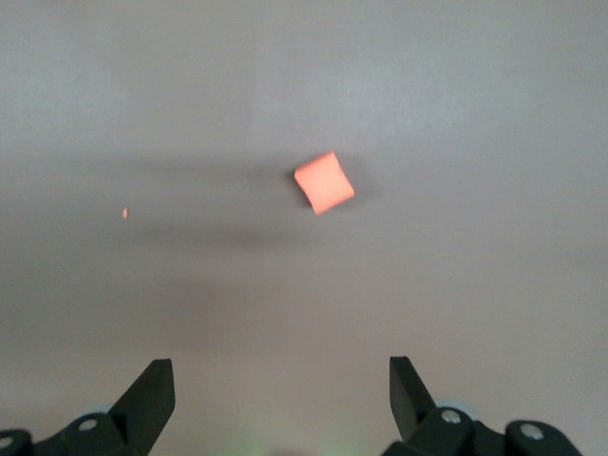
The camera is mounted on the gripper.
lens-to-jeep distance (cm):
Not in view.
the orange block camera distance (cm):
52.5
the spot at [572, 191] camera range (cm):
53.6
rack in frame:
N.
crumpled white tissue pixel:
Crumpled white tissue not visible.
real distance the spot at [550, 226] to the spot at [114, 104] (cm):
66.7
